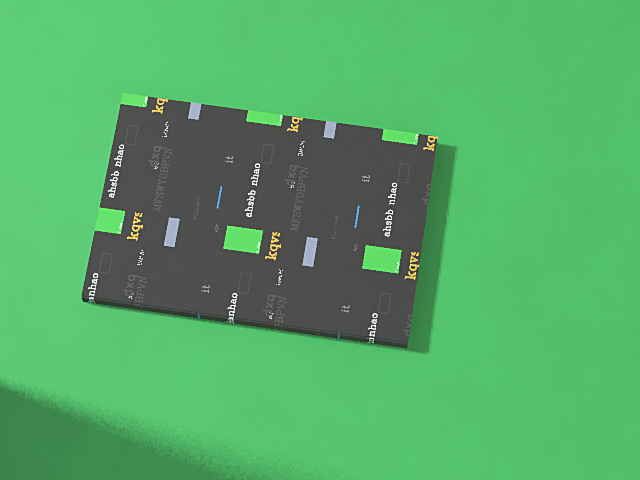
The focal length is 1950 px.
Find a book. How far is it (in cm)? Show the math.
Location: (262, 220)
Edges: (102, 196), (422, 242)
Apparent span = √((422 - 102)² + (242 - 196)²) = 323 px
Real span ≈ 19.6 cm
Depth = focal length · real span / apparent span = 1950 · 19.6 / 323 = 118.3 cm
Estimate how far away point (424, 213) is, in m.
1.183
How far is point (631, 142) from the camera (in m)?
1.208
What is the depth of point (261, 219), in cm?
118.2
